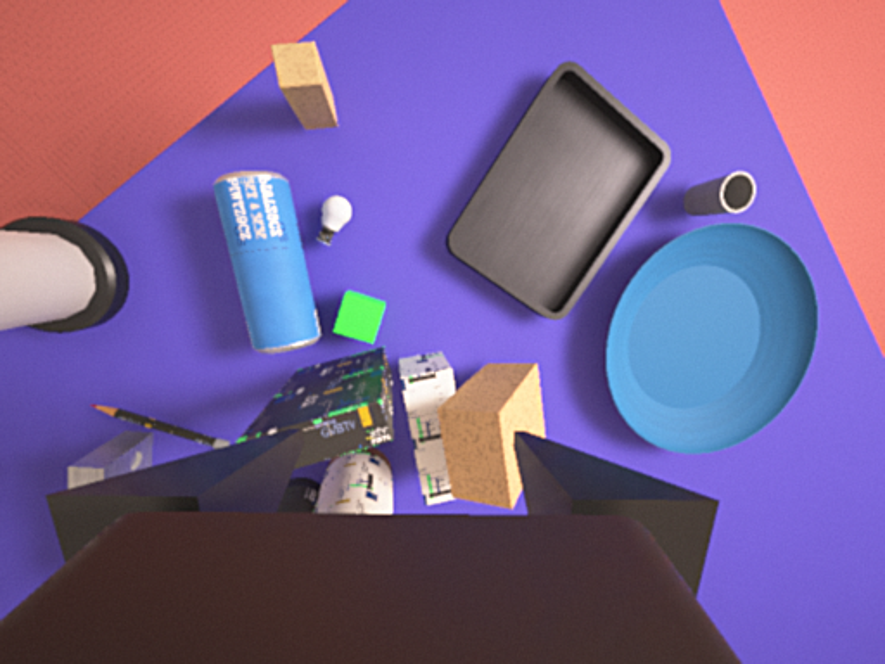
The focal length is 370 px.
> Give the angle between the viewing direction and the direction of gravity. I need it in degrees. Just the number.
13
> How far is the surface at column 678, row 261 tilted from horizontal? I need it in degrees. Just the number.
27
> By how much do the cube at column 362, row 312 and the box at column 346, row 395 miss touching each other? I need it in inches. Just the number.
0.4
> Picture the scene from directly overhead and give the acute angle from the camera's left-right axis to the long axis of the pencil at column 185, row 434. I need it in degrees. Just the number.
24
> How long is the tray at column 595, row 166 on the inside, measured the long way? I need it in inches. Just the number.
6.8
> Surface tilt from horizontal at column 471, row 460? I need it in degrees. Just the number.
36
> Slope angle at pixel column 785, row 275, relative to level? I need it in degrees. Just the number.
34
